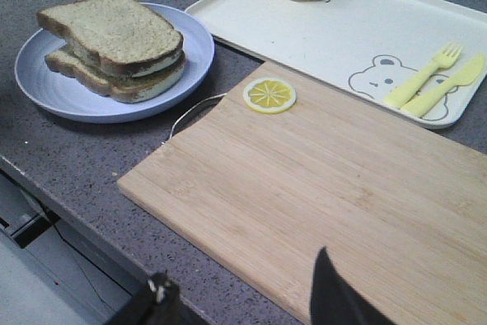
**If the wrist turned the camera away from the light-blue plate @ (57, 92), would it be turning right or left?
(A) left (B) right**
B

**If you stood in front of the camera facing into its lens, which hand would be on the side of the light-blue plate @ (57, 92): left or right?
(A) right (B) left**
A

